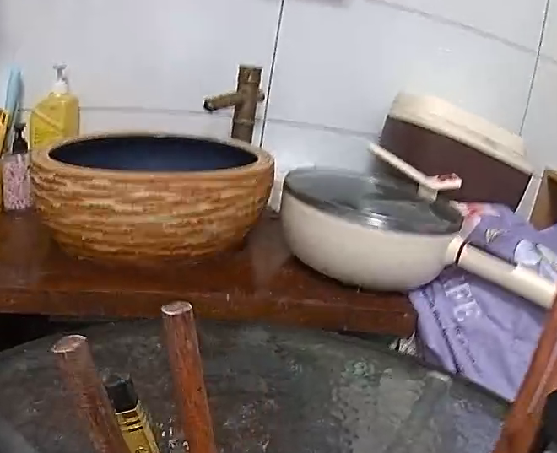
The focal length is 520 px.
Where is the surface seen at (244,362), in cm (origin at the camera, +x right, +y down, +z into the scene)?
(-3.6, 14.4, 53.6)

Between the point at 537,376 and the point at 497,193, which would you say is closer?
the point at 537,376

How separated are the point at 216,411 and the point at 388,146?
2.166 ft

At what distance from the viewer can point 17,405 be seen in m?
0.411

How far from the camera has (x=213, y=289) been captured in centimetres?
68.0

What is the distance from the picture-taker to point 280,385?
503 millimetres

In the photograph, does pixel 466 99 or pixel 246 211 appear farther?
pixel 466 99

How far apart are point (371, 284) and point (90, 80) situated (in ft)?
2.261

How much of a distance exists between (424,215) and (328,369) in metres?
0.298

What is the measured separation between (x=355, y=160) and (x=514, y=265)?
19.49 inches

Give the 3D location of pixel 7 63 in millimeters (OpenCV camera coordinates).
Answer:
(-543, -374, 941)

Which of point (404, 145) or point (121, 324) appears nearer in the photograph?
point (121, 324)

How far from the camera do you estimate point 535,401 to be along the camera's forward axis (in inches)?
6.55

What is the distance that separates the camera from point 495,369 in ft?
2.233

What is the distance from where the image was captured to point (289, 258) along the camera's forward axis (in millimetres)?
825

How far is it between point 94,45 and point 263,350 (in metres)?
0.743

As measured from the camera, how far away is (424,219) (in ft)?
2.353

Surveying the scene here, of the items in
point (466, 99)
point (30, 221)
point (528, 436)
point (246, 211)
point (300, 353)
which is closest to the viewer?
point (528, 436)

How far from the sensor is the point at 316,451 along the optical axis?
0.417m

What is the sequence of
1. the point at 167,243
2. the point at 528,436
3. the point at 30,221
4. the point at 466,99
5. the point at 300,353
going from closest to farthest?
1. the point at 528,436
2. the point at 300,353
3. the point at 167,243
4. the point at 30,221
5. the point at 466,99

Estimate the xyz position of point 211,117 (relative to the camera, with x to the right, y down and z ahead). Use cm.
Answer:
(-13.4, -22.8, 104.7)

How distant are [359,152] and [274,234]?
12.69 inches

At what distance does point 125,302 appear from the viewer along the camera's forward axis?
645 millimetres
